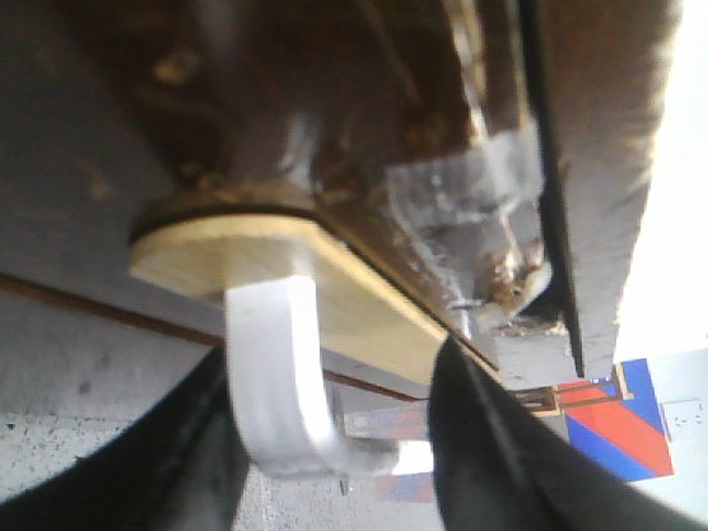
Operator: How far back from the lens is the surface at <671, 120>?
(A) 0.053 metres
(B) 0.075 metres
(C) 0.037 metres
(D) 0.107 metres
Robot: B
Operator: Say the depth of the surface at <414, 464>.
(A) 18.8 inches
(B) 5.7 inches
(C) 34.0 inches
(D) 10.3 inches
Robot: B
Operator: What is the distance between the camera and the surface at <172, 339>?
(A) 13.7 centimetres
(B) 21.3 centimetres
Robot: A
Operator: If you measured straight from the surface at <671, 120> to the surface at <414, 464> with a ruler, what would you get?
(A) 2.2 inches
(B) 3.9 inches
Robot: B
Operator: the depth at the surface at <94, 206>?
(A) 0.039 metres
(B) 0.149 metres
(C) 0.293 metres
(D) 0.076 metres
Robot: D
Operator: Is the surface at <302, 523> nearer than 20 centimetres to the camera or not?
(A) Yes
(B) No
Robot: B
